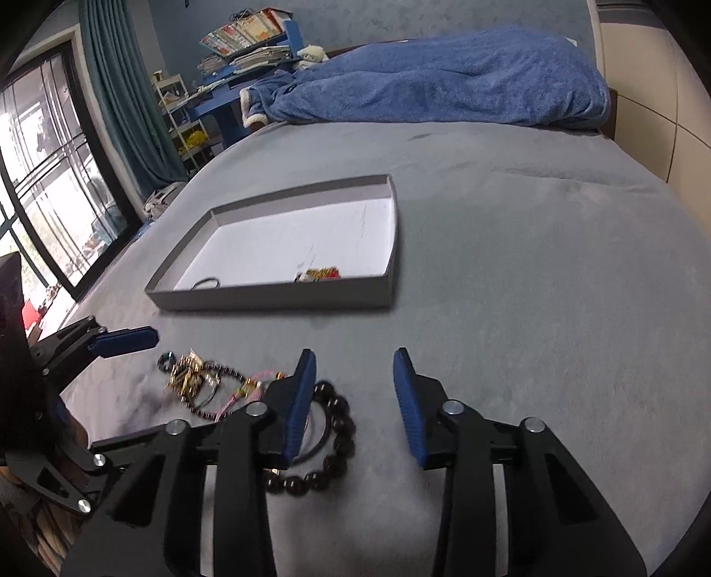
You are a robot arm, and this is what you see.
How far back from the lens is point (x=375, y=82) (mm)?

766 millimeters, roughly.

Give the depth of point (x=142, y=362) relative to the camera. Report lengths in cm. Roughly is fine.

The camera is 23 centimeters from point (x=142, y=362).

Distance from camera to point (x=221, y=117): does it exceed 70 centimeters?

Yes

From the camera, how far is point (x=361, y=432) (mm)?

About 157 millimeters.

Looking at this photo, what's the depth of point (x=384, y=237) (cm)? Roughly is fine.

The depth is 29 centimeters.

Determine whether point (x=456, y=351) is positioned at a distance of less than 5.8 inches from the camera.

No

